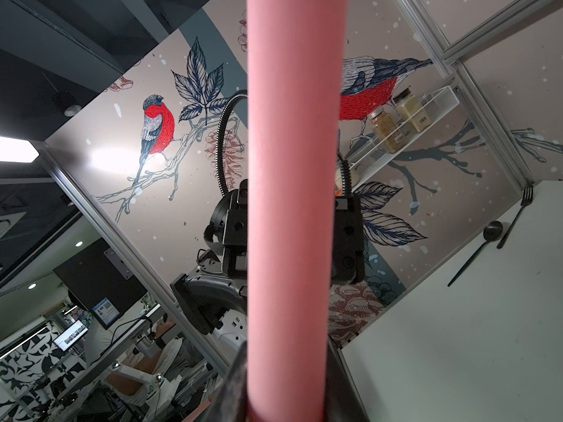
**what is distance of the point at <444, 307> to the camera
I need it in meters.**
0.632 meters.

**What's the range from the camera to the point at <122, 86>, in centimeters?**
72.8 centimeters.

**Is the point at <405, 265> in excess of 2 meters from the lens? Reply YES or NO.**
NO.

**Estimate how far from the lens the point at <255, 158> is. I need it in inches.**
2.5 inches.

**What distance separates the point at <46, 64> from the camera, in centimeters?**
221.0 centimeters.

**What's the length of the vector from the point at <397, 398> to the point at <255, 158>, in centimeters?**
64.3 centimeters.

